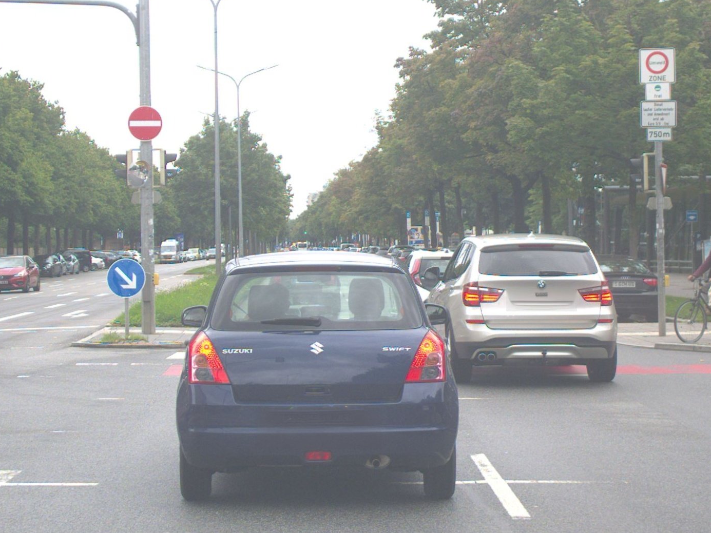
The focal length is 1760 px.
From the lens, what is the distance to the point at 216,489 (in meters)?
9.92

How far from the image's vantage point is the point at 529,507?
1052 cm

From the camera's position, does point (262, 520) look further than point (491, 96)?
No

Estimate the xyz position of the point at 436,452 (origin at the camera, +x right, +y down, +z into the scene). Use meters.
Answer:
(0.44, 1.01, 9.67)

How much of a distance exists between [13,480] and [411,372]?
3365mm

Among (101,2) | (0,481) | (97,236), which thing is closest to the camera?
(0,481)

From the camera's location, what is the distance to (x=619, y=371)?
18.8 meters

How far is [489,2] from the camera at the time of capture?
64.9 meters

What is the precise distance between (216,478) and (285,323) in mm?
1028

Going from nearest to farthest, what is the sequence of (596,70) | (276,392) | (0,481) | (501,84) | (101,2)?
(276,392)
(0,481)
(101,2)
(596,70)
(501,84)

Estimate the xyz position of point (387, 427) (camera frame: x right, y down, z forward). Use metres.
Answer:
(0.17, 0.88, 9.68)

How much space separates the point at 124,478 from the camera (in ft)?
38.4

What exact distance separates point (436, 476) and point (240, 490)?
3.61 feet

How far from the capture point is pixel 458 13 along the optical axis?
218 ft

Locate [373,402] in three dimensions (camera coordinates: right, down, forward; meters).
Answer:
(0.10, 0.75, 9.72)

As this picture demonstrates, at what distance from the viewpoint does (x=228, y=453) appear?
9642mm

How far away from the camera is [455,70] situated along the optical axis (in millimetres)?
66214

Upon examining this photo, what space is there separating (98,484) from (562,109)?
31.7 metres

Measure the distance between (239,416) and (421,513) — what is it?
49.3 inches

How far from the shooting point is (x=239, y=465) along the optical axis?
9692mm

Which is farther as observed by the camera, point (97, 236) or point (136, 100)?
point (136, 100)

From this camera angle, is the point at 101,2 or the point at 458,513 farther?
the point at 101,2

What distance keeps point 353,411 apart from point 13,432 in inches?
232
